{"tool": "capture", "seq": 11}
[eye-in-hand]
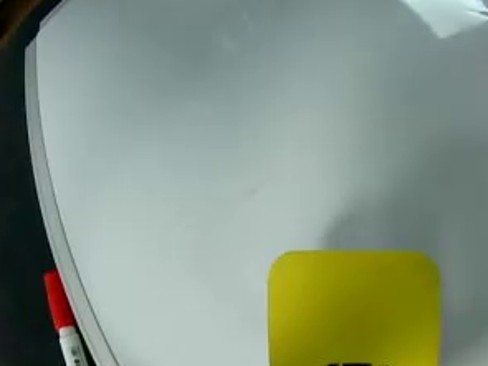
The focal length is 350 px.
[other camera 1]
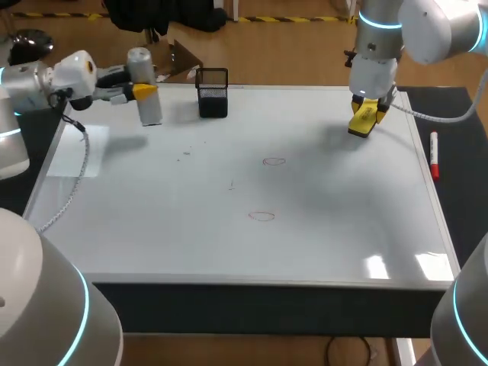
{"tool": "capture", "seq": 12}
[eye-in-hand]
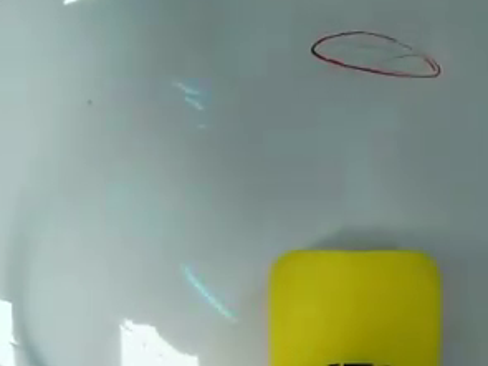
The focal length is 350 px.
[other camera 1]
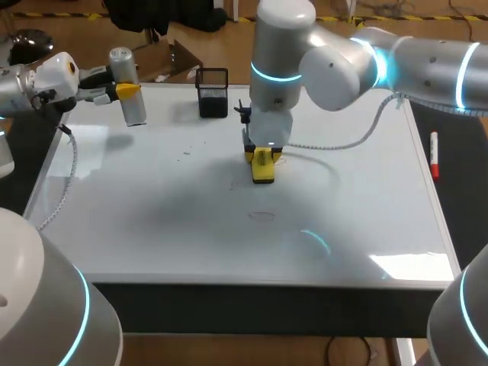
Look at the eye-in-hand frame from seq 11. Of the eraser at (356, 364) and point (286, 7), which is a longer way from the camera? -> point (286, 7)
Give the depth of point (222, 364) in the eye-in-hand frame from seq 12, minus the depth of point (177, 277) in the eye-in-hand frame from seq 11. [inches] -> -2.3
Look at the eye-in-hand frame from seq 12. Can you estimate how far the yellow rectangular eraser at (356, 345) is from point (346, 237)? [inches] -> 1.9
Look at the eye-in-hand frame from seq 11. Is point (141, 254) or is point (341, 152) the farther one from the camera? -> point (141, 254)
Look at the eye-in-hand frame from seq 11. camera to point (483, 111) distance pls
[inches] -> 5.6
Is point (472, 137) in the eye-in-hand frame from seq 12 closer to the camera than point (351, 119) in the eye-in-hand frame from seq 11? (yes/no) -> yes
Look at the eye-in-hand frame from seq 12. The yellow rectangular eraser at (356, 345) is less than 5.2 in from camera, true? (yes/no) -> yes
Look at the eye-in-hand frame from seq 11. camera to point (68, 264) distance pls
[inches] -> 8.1
